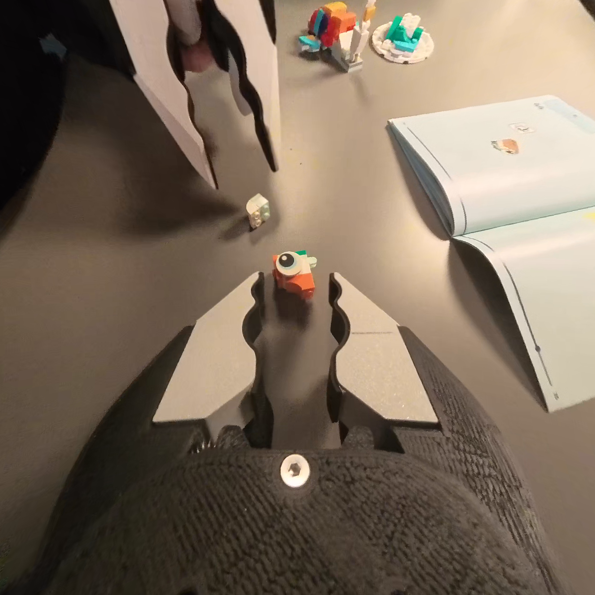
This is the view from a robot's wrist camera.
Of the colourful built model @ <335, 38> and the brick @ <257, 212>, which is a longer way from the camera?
colourful built model

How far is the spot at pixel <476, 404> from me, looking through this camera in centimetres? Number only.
6.7

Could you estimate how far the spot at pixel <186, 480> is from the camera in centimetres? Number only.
4.9

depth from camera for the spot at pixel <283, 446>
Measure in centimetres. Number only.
13.4

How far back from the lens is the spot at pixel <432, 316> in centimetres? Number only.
16.2

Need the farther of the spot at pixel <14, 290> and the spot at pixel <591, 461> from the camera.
spot at pixel <14, 290>

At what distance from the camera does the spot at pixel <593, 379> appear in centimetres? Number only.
14.8

